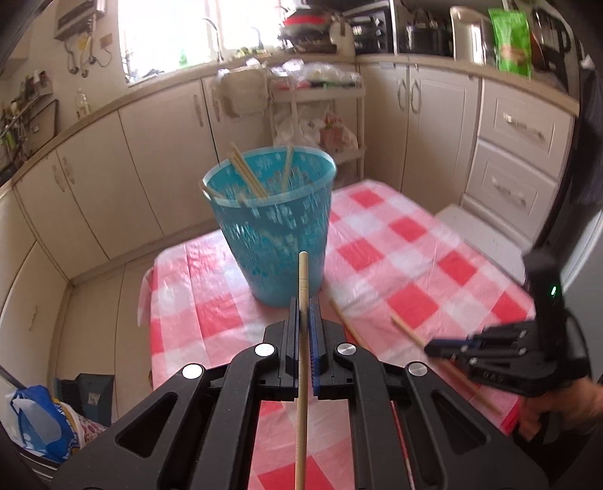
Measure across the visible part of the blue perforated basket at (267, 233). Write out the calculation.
Real size ≈ 19.2 cm
Edges: (259, 149), (315, 293)
Size in pixels = sqrt((315 - 259)^2 + (293 - 149)^2) = 155 px
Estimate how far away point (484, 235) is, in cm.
57.1
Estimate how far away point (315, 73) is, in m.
0.640
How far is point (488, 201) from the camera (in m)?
0.599
